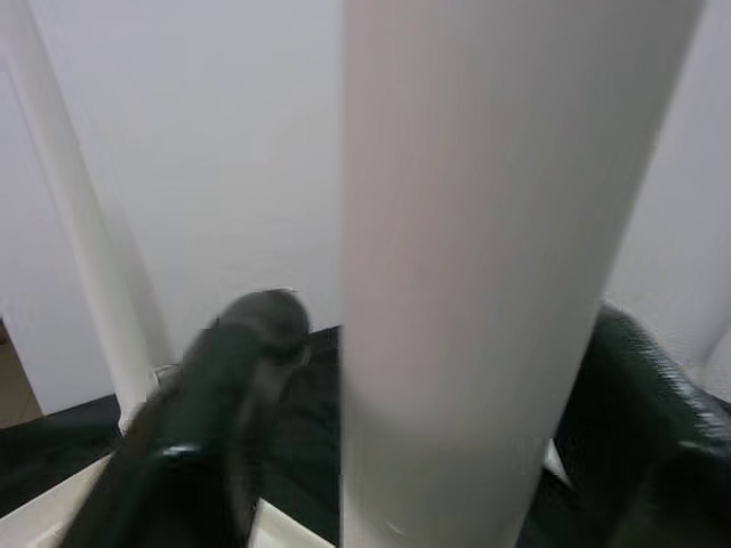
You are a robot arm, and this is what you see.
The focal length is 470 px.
What is the depth value of pixel <422, 418>? A rough figure will do. -> 7cm.
I'd like the distance from the camera to pixel <522, 446>. A rough figure will do. -> 7cm.
How far do you reckon pixel <367, 387> is from pixel <47, 155>? A rough figure will do. -> 38cm.
How far from pixel <422, 418> is pixel <544, 444>? A rough figure will do. -> 2cm.
From where this photo was taken, how far away is pixel <544, 444>? A rough figure will do. -> 7cm.
